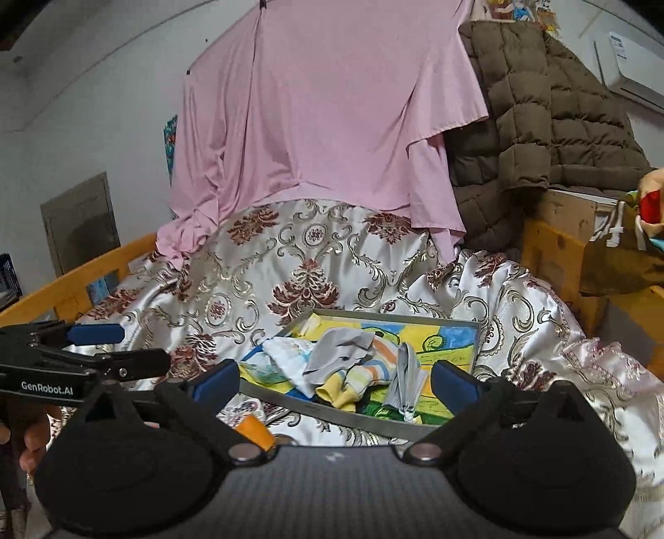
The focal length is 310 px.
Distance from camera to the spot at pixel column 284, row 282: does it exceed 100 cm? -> No.
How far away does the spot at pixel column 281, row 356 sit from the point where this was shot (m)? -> 0.454 m.
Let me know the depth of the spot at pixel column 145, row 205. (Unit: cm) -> 129.8 cm.
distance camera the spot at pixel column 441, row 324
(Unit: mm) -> 521 mm.
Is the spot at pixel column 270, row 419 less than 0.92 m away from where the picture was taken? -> Yes.
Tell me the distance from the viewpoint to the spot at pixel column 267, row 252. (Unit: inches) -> 28.6 in.
